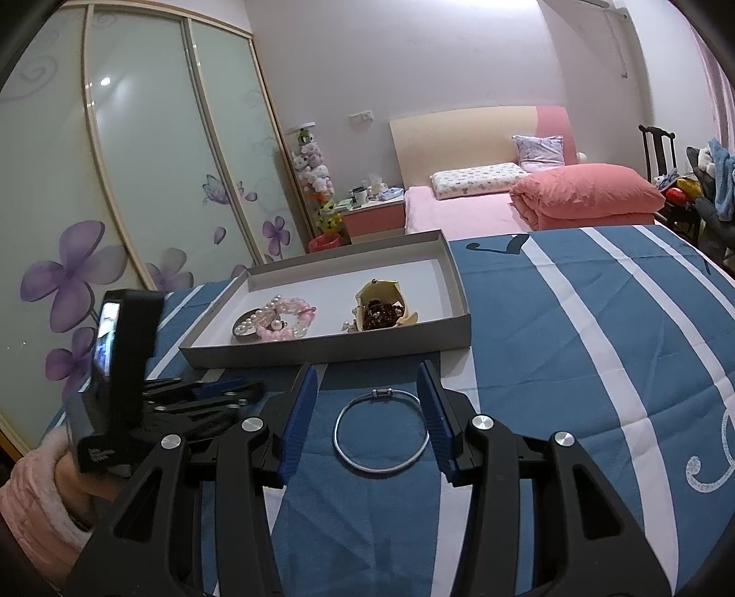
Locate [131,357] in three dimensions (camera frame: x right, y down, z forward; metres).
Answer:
(-0.129, 0.032, 0.113)

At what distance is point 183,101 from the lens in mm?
1008

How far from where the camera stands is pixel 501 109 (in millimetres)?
1585

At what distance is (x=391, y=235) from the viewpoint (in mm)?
1996

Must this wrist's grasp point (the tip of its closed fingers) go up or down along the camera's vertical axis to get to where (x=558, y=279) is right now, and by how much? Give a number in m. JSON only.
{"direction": "up", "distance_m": 0.058}

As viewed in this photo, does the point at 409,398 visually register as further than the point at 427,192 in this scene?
No

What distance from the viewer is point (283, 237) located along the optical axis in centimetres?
197.9

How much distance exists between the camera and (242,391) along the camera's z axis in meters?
0.216

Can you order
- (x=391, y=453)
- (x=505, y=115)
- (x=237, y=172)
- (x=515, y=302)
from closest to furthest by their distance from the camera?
(x=391, y=453) → (x=515, y=302) → (x=237, y=172) → (x=505, y=115)

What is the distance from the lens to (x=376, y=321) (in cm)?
26.6

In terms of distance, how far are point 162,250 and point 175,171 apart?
409mm

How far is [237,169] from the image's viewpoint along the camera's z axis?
1.491 m

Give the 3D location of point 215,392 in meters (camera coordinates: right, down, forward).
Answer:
(-0.136, 0.084, 0.218)

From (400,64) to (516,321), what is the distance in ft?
7.302

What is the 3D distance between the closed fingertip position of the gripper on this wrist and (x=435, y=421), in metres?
0.048

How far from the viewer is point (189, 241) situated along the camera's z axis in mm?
1147

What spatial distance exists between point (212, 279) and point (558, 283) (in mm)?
1429

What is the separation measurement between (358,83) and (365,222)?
1132 mm

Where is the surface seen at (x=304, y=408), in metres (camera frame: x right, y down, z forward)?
(-0.023, 0.040, 0.096)

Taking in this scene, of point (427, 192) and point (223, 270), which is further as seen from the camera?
point (427, 192)

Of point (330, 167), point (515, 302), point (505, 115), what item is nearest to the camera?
point (515, 302)

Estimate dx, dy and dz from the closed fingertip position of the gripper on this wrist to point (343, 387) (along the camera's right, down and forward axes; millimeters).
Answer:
(-21, 38, 100)

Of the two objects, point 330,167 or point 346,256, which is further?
point 330,167

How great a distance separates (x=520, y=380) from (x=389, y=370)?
0.108m

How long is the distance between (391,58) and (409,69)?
6.50 inches

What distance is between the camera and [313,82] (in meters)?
1.734

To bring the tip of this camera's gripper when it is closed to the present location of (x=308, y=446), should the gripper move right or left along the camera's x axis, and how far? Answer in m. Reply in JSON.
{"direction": "left", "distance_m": 0.045}
